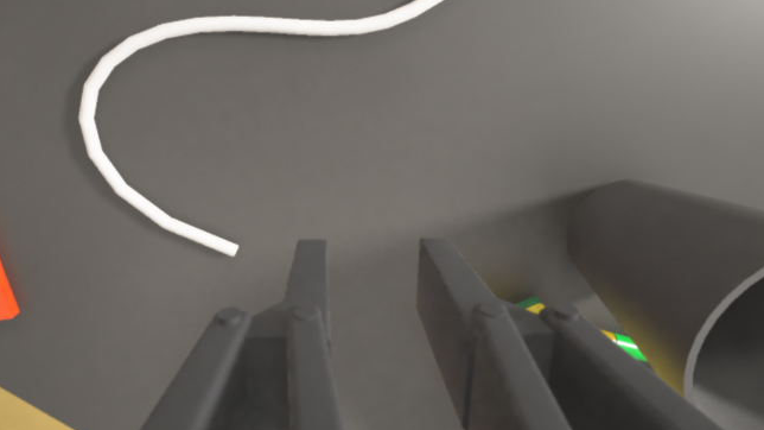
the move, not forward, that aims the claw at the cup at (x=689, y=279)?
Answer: Right: 11.5 centimetres; down: 1.3 centimetres
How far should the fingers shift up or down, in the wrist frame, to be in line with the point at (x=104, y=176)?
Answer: Up: 0.4 centimetres
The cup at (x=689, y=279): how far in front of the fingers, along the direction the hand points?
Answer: 1.9 centimetres
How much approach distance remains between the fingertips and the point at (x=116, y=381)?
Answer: 11.0 centimetres
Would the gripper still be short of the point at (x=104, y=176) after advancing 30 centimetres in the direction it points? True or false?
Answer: False
